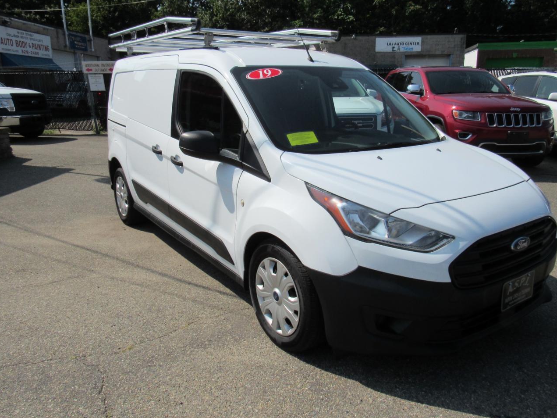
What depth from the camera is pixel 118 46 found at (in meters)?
5.77

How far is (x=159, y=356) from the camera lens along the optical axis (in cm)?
308

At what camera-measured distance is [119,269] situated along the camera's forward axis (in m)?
4.51

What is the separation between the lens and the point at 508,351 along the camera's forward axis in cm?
296

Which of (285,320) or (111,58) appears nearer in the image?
(285,320)

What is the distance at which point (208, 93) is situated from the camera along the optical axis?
12.0 ft

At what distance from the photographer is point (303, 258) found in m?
2.63

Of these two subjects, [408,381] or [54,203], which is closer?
[408,381]

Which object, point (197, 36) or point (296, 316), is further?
point (197, 36)

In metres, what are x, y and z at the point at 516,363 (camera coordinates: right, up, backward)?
(1.45, -0.94, -2.85)

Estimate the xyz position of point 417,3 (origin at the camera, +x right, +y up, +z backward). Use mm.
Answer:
(12650, 18673, -42420)

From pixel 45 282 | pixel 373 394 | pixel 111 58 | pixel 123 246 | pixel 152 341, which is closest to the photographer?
pixel 373 394

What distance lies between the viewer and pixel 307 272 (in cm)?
265

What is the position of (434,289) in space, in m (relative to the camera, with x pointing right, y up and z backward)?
(0.79, -0.41, -2.38)

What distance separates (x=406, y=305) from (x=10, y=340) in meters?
2.70

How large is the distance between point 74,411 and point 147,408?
39 cm

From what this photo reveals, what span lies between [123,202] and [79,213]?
110 cm

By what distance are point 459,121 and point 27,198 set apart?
6.80m

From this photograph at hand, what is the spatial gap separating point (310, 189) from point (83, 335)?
197 centimetres

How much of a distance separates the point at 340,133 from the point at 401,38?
3137 cm

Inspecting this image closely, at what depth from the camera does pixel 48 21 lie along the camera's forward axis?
46.5 metres

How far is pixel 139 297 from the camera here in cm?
394

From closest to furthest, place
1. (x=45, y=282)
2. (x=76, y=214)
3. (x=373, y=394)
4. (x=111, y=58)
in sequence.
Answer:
1. (x=373, y=394)
2. (x=45, y=282)
3. (x=76, y=214)
4. (x=111, y=58)
